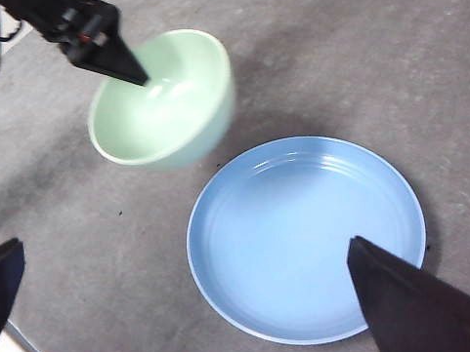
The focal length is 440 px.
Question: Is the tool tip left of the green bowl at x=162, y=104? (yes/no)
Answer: no

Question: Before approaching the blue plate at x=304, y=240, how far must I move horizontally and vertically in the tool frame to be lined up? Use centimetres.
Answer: In the gripper's own frame, pointing the fingers straight at the blue plate at x=304, y=240 calls for a shift of 10.6 centimeters right and 15.0 centimeters down.

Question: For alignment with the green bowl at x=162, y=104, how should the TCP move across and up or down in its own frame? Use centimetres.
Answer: In the gripper's own frame, pointing the fingers straight at the green bowl at x=162, y=104 calls for a shift of 2.4 centimeters left and 5.3 centimeters down.

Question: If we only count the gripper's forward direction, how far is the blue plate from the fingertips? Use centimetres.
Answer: Projected onto the approach axis, the distance from the fingertips to the blue plate comes to 23.3 centimeters.

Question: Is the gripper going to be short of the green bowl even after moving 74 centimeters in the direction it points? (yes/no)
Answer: no

